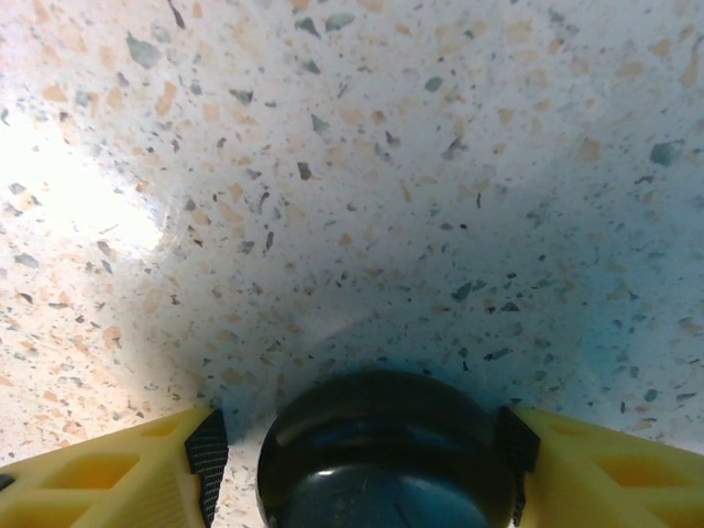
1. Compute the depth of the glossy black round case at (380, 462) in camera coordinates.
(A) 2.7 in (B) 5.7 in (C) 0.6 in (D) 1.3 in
A
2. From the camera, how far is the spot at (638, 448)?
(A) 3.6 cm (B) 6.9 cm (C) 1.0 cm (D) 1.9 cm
B
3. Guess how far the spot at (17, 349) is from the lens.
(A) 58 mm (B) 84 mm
B
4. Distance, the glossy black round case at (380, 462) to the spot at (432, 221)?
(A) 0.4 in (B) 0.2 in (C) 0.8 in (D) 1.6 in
D
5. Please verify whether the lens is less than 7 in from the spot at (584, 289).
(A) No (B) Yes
B
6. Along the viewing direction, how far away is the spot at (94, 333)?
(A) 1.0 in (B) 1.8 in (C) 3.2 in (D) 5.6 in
C
